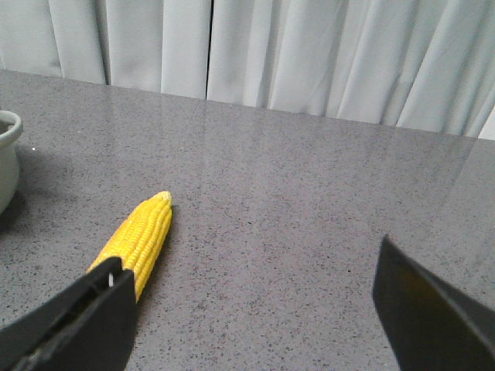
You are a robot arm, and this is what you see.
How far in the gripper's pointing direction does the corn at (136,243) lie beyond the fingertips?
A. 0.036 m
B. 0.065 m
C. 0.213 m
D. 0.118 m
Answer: C.
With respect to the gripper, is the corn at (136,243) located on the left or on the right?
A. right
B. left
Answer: B.
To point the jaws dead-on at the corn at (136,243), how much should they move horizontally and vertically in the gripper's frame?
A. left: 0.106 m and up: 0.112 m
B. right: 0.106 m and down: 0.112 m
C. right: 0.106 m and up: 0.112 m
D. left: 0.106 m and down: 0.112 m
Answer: D.
